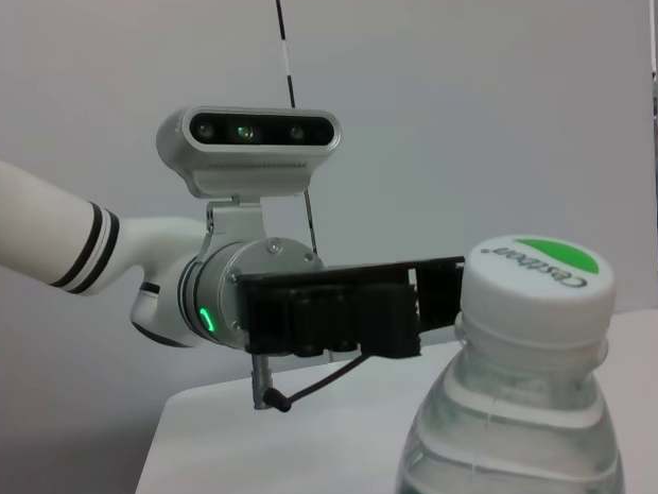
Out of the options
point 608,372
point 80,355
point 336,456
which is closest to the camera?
point 336,456

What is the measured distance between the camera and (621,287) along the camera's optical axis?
0.771m

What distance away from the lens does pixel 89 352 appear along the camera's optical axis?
0.721 meters

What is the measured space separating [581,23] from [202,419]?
577mm

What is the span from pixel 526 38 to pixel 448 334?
346 mm

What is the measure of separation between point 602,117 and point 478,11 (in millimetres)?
185

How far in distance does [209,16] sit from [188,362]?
14.85 inches

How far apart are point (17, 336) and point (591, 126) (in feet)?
2.215

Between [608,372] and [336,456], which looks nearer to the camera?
[336,456]

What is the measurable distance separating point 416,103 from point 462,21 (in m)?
0.096

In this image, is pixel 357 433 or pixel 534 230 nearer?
pixel 357 433

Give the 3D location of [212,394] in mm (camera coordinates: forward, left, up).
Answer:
(701, 126, -160)

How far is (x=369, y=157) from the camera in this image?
72.0 cm

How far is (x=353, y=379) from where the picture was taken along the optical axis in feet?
2.253

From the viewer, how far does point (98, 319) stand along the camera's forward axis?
0.714 m

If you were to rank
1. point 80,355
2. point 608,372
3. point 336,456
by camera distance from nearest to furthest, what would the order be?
point 336,456
point 608,372
point 80,355

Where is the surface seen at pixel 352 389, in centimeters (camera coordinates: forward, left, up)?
(66.4, -2.5, -14.7)

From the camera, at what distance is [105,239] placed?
0.425 metres

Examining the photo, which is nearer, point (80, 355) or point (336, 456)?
point (336, 456)

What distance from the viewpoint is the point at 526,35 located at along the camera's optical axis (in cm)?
69.8

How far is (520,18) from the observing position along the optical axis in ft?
2.278

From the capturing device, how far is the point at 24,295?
70.0cm

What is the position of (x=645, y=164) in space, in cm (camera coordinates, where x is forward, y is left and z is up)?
(74.0, -36.3, 9.5)
